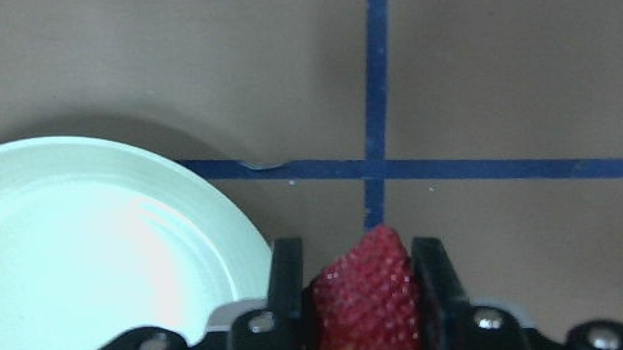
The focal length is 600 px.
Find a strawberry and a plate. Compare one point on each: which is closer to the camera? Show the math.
Strawberry: at (364, 295), depth: about 13.6 cm
Plate: at (49, 246), depth: about 28.9 cm
Compare the depths: 13.6 < 28.9
Answer: strawberry
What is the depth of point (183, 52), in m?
0.275
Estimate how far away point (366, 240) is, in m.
0.152
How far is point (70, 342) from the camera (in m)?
0.301
